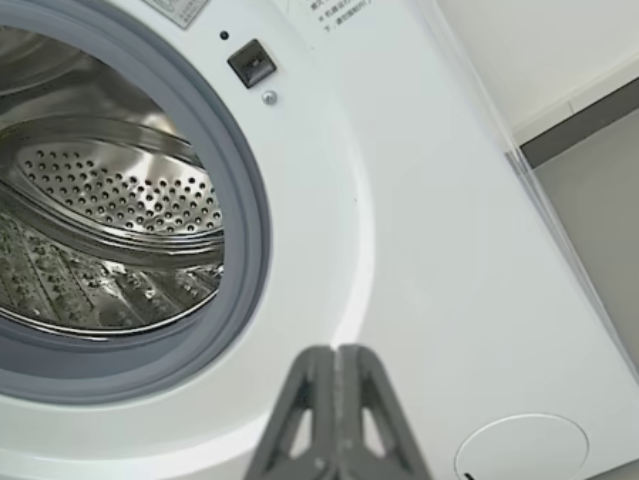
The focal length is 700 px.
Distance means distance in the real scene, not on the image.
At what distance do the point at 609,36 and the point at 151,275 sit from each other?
693 mm

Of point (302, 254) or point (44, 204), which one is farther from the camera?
point (44, 204)

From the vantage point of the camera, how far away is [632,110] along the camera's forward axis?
1.044 m

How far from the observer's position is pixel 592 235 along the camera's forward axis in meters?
0.895

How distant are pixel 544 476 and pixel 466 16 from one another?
0.631 metres

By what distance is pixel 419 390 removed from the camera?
21.30 inches

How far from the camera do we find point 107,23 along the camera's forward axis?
422 mm

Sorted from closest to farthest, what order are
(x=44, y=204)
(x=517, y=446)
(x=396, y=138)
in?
(x=396, y=138), (x=517, y=446), (x=44, y=204)

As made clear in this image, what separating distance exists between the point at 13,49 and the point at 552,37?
0.683 m

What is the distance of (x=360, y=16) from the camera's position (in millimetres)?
397

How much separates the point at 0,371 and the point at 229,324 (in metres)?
0.205

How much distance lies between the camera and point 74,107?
84.5 cm

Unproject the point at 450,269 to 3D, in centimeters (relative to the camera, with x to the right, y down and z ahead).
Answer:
(8.8, 2.1, 48.1)

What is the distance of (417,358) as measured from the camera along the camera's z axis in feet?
1.719

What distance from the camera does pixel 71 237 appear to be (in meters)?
0.908

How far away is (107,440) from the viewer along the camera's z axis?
0.603 metres

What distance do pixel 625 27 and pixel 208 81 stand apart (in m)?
0.752

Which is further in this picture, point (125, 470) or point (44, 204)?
point (44, 204)

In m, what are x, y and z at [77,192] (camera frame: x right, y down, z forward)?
(-0.304, -0.058, 0.896)

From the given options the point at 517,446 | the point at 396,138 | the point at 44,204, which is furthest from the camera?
the point at 44,204

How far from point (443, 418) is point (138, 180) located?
1.672ft

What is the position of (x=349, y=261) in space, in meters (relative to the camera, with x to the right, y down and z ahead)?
(0.020, 0.015, 0.498)

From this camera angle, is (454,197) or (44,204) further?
(44,204)
